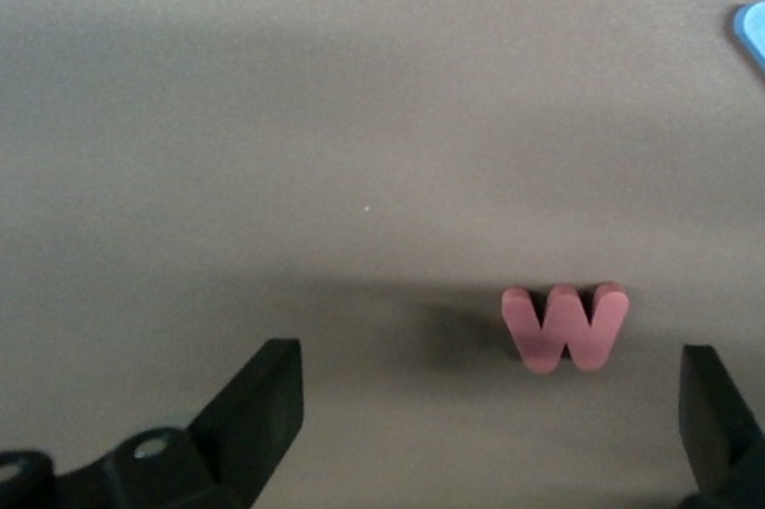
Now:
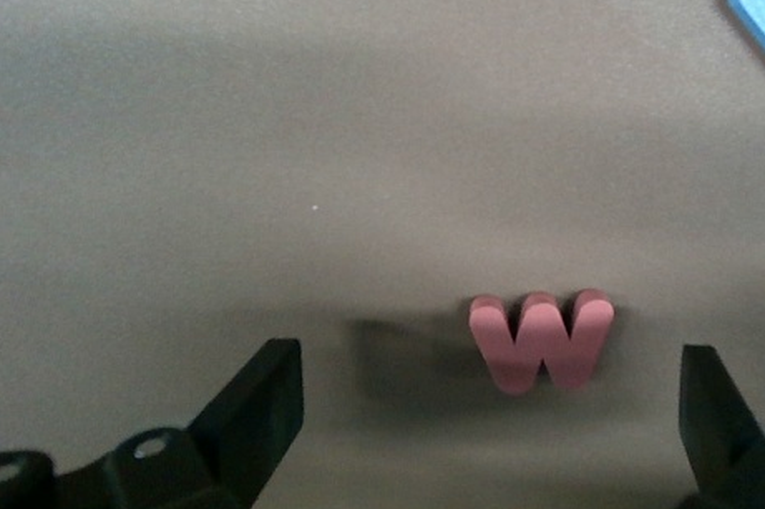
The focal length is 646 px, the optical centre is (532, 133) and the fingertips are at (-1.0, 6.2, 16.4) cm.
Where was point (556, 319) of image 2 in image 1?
[578, 308]
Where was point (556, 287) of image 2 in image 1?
[577, 280]
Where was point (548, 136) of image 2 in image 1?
[567, 143]
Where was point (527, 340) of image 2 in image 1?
[553, 327]
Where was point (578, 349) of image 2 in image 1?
[598, 335]
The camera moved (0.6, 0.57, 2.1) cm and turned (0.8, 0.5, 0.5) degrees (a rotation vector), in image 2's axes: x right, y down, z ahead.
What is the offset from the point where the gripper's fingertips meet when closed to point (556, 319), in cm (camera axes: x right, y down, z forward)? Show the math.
Same point in image 1: (578, 308)
Lens distortion: small
With the camera's turn undone = (578, 308) rotated by (-0.8, -0.5, -0.5) degrees = (574, 317)
Disparity in x = 574 − 556 = 18 px
Pixels from centre = 574 − 532 = 42 px
Depth = (focal length × move right − pixels from centre × move ahead) ÷ disparity = (646 × 0.6 − 42 × 2.1) ÷ 18 = (387.6 − 88.2) ÷ 18 = 299.4 ÷ 18 = 16.6 cm
Right of the camera = (x − centre x) × depth ÷ focal length = (556 − 532) × 16.6 ÷ 646 = 0.6 cm
Down from the camera = (y − centre y) × depth ÷ focal length = (319 − 133) × 16.6 ÷ 646 = 4.8 cm
From the fingertips = (right, down, depth) − fingertips = (0.6, 4.8, 16.6) − (-1.0, 6.2, 16.4) = (1.6, -1.4, 0.2) cm
If I closed now, would that point be between the fingertips? maybe
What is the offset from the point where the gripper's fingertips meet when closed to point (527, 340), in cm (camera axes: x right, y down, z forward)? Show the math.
Same point in image 1: (553, 327)
Lens distortion: small
With the camera's turn undone = (553, 327) rotated by (-0.8, -0.5, -0.5) degrees = (549, 337)
Disparity in x = 549 − 527 = 22 px
Pixels from centre = 549 − 532 = 17 px
Depth = (focal length × move right − pixels from centre × move ahead) ÷ disparity = (646 × 0.6 − 17 × 2.1) ÷ 22 = (387.6 − 35.7) ÷ 22 = 351.9 ÷ 22 = 16.0 cm
Right of the camera = (x − centre x) × depth ÷ focal length = (527 − 532) × 16.0 ÷ 646 = -0.1 cm
Down from the camera = (y − centre y) × depth ÷ focal length = (340 − 133) × 16.0 ÷ 646 = 5.1 cm
From the fingertips = (right, down, depth) − fingertips = (-0.1, 5.1, 16.0) − (-1.0, 6.2, 16.4) = (0.9, -1.1, -0.4) cm
If I closed now, would that point be between the fingertips? maybe
